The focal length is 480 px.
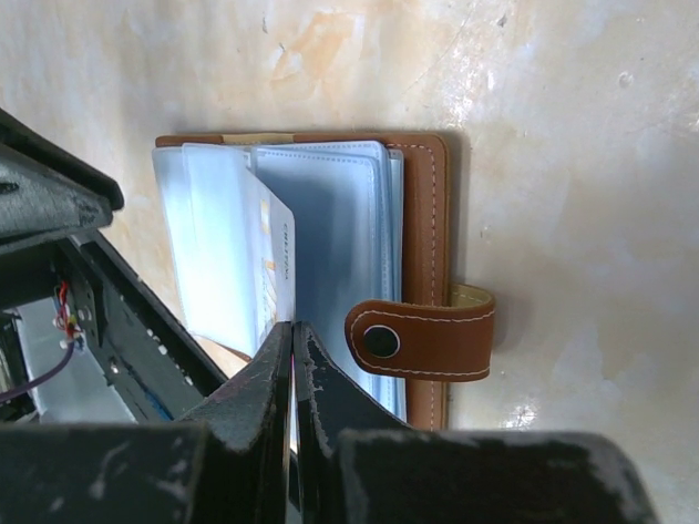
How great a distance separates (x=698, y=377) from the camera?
0.342 ft

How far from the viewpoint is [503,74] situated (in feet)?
0.375

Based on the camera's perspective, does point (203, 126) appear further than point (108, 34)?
No

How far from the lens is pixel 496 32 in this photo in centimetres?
11.3

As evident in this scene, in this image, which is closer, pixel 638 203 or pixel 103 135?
pixel 638 203

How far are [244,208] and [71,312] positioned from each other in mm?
348

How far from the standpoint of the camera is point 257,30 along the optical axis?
0.548 feet

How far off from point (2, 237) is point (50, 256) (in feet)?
0.850

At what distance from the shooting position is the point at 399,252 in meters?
0.140

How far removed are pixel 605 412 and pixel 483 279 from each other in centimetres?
4.2

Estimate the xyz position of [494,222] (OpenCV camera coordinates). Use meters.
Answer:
(0.037, -0.010, 0.126)

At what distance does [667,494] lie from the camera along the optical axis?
0.378ft

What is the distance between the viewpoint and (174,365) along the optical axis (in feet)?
1.007

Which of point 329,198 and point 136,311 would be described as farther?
point 136,311

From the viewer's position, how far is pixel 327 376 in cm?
9.9

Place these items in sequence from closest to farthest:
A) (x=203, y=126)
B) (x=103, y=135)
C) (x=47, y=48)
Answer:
(x=203, y=126)
(x=103, y=135)
(x=47, y=48)

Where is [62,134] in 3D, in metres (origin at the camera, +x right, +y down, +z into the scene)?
(-0.220, -0.098, 0.347)

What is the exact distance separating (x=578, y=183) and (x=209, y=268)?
0.156 metres

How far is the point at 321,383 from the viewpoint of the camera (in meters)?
0.094

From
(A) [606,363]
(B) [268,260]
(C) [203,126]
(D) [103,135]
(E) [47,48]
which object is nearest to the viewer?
(A) [606,363]

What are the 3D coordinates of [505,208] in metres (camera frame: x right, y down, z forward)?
(0.038, -0.013, 0.123)

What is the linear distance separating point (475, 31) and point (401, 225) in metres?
0.051

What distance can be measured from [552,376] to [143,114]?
22.6 centimetres
